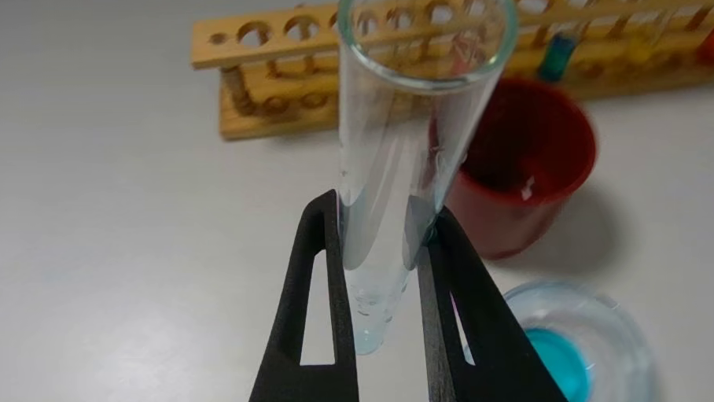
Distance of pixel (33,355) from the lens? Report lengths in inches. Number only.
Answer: 12.6
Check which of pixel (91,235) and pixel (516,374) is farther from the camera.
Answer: pixel (91,235)
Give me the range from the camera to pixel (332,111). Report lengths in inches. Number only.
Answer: 15.2
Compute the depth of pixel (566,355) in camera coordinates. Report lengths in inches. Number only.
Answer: 11.9
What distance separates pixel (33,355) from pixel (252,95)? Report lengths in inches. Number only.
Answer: 9.4
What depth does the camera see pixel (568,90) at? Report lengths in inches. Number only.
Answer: 15.1
